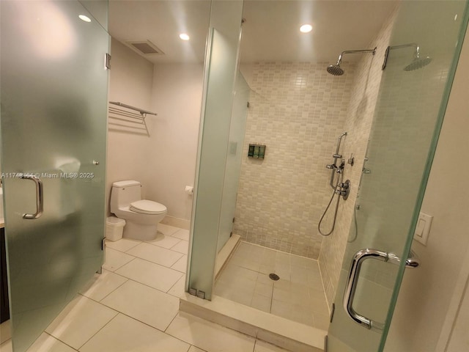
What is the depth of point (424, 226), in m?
0.67
